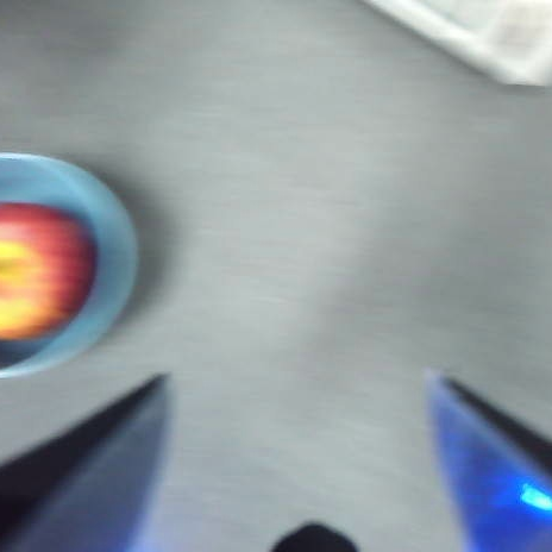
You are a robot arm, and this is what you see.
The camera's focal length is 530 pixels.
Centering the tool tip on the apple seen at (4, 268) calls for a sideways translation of 15.0 centimetres left.
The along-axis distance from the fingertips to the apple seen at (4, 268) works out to 13.7 centimetres.
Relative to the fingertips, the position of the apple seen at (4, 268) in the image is higher.
